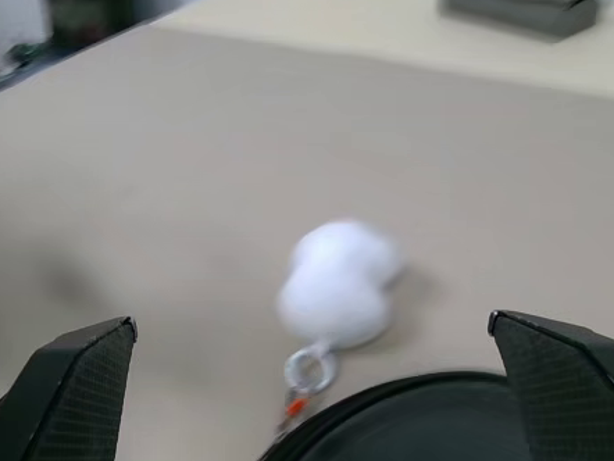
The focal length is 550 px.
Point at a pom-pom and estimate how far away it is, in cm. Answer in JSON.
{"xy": [345, 281], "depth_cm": 29.0}
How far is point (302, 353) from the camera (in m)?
0.29
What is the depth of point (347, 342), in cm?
28.8
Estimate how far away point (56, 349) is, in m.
0.08
